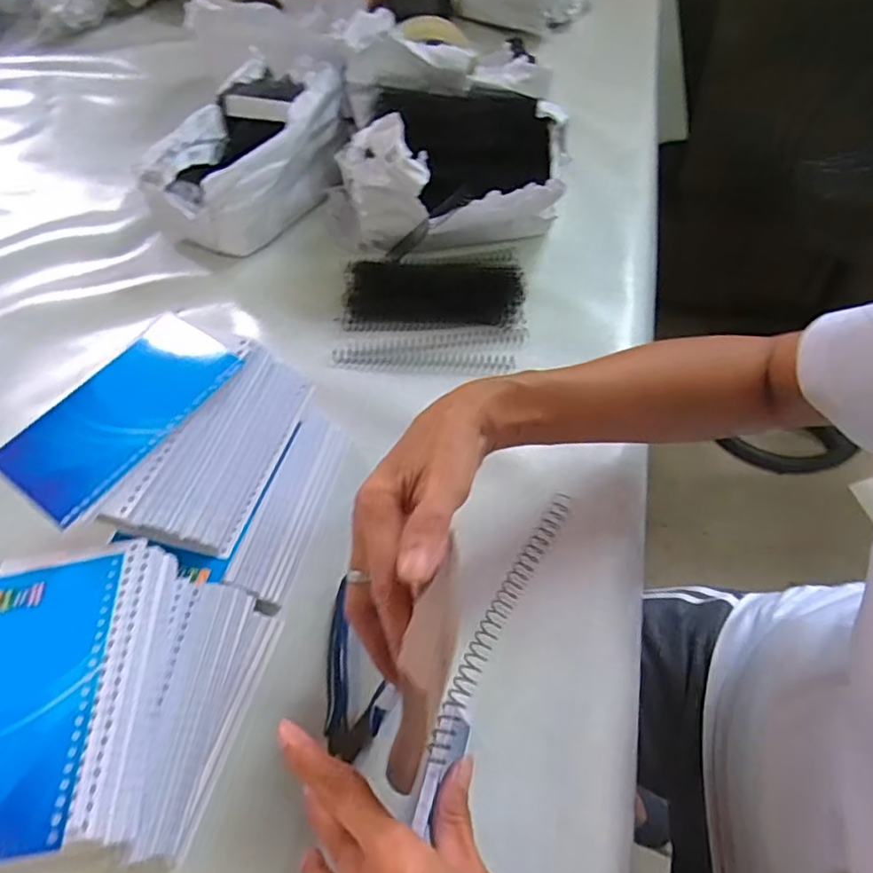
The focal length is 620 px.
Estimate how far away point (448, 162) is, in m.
0.513
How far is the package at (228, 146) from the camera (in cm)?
60.3
